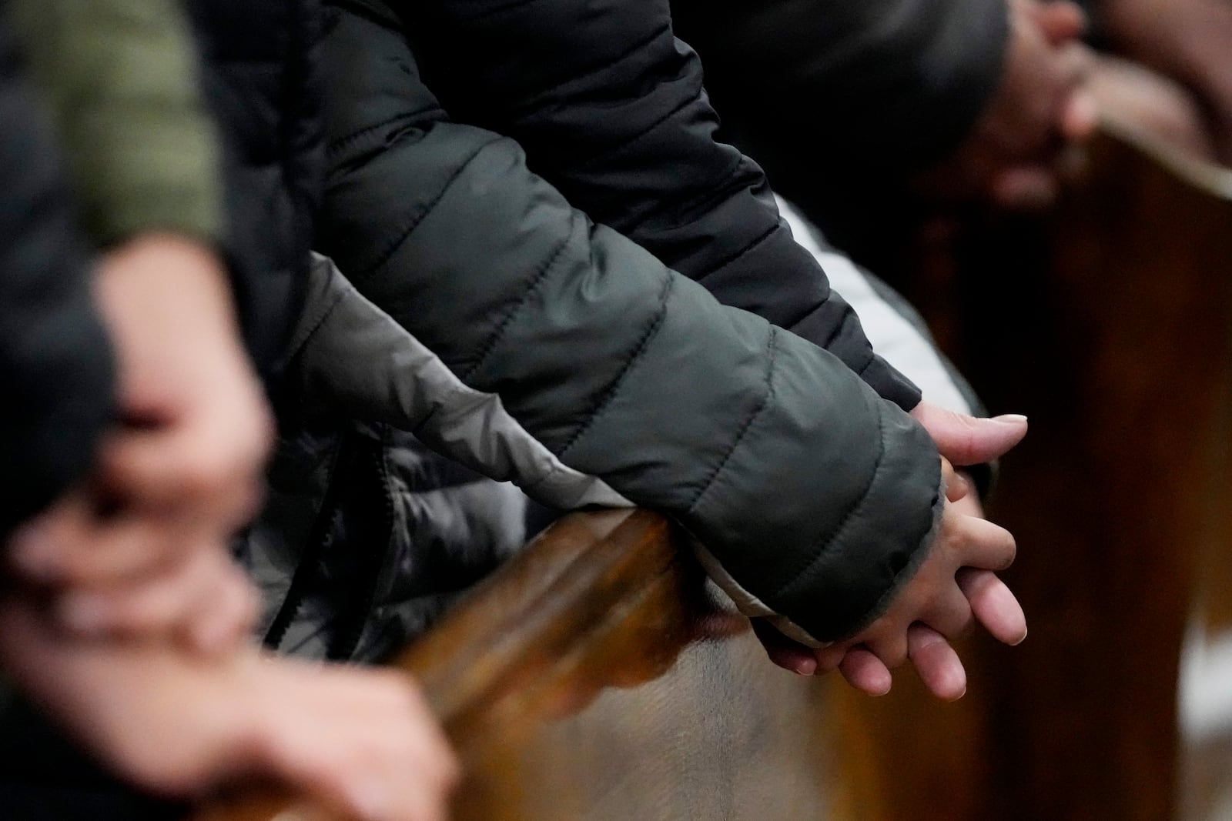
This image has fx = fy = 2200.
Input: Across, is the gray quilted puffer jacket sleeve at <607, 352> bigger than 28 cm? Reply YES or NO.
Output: NO
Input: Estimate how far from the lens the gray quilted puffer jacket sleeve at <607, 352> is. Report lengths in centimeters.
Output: 112.7 cm
